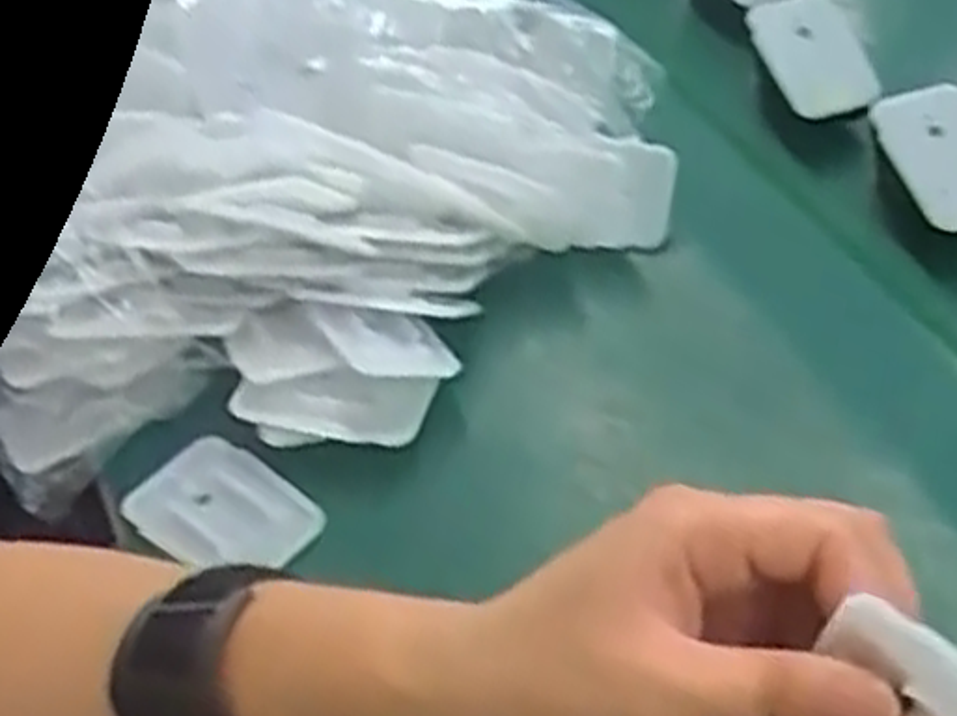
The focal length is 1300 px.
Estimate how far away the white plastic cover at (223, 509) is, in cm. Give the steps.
Opposite edges: (161, 466), (287, 564)
Real size ~ 5.6 cm
Size in pixels = sqrt((287 - 161)**2 + (564 - 466)**2) = 160 px
Depth = focal length * real size / size in pixels = 1300 * 5.6 / 160 = 45.5 cm
